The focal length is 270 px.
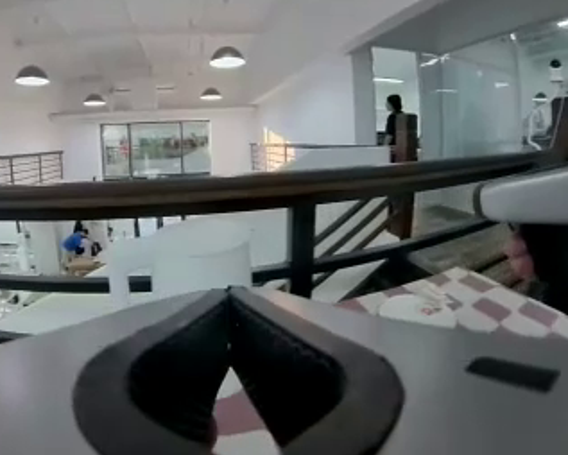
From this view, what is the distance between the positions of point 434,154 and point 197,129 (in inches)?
182.27

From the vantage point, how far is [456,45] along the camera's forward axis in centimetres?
298.4

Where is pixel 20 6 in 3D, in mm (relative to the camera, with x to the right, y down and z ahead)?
(-3916, -3157, 1917)

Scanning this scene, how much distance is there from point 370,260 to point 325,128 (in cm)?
350.5

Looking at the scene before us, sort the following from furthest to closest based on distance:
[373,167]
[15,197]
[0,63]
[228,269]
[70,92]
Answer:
[70,92], [0,63], [373,167], [15,197], [228,269]

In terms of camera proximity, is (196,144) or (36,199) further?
(196,144)

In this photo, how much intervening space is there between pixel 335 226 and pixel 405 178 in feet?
5.590

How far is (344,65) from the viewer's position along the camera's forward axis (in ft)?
10.134

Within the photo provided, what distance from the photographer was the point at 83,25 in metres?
3.044

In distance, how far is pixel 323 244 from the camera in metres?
2.401

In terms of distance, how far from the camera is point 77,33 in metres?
3.184

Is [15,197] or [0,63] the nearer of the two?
[15,197]

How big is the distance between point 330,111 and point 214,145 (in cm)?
299.3

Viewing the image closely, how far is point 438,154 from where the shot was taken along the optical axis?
396.6 centimetres

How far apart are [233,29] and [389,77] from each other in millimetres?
3101

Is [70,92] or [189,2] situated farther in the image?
[70,92]

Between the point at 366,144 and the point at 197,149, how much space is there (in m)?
3.801

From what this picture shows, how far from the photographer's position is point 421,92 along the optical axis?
142.67 inches

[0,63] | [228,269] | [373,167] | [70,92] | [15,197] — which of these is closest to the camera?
[228,269]

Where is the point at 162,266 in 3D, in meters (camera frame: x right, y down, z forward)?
(-0.145, 0.052, 0.314)

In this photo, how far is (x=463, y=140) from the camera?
3646 mm

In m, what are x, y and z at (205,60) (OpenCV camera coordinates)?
(-1.666, -3.710, 5.063)

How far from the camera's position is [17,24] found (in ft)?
7.281
